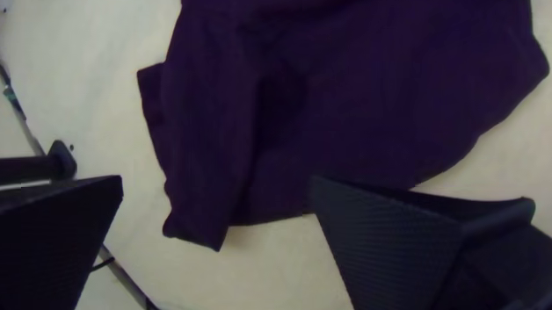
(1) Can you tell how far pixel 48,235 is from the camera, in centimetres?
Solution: About 5.5 centimetres.
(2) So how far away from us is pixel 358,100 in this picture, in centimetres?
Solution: About 19.1 centimetres.
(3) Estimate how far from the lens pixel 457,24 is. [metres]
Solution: About 0.165 metres.
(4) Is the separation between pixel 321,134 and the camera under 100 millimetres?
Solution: No.
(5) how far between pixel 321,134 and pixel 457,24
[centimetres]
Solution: About 12.4 centimetres.
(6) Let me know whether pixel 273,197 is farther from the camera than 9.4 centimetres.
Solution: Yes.
